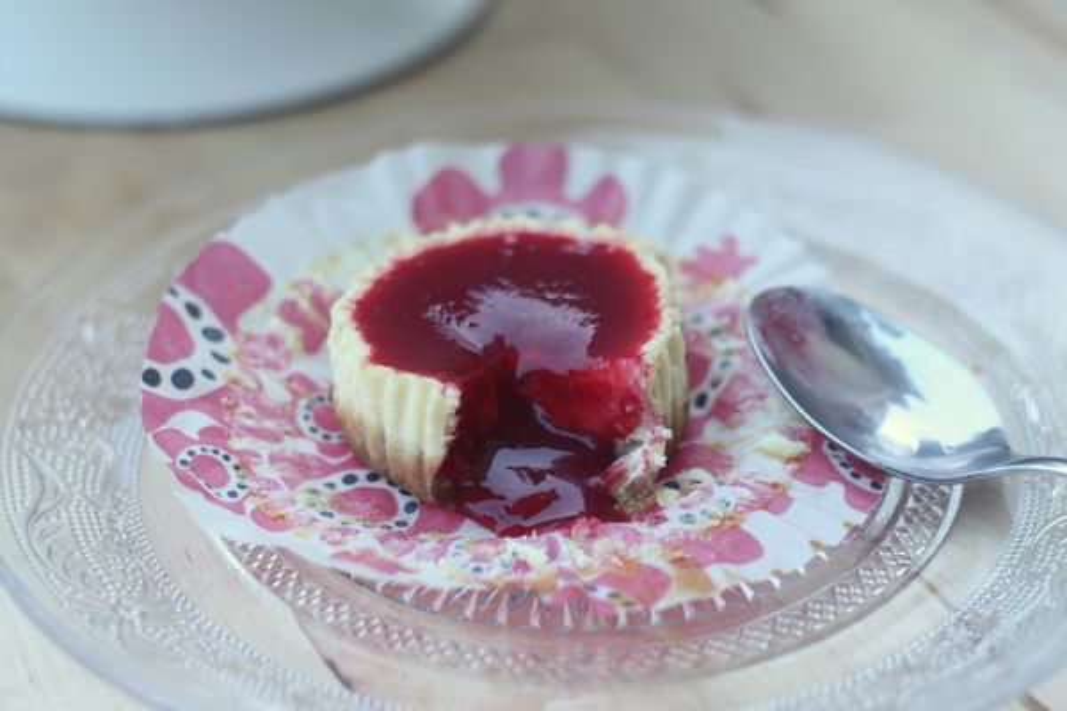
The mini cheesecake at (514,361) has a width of 5.8 cm.
